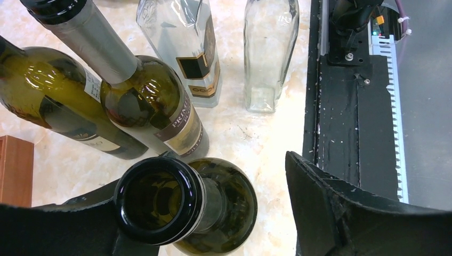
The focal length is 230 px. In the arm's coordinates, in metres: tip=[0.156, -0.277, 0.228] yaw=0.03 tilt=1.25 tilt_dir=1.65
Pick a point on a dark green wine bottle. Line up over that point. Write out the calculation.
Dark green wine bottle: at (49, 88)
Going straight down, the gripper lands at: (234, 167)
Gap right in the picture ≈ -0.161 m
Gap up in the picture ≈ 0.069 m
Picture right, in the arm's axes = (cos(yaw), sin(yaw)) = (cos(0.03), sin(0.03)) = (1.000, 0.030)
Picture up, in the arm's axes = (-sin(yaw), cos(yaw)) = (-0.030, 1.000)
Move = gap right * picture right + gap up * picture up = -0.161 * (1.000, 0.030) + 0.069 * (-0.030, 1.000) = (-0.163, 0.064) m
New position = tip + move = (0.156, -0.277) + (-0.163, 0.064) = (-0.007, -0.213) m
Length of the move = sqrt((-0.163)^2 + 0.064^2) = 0.175 m
Lined up before moving (within 0.02 m)? 0.175 >= 0.02, so no
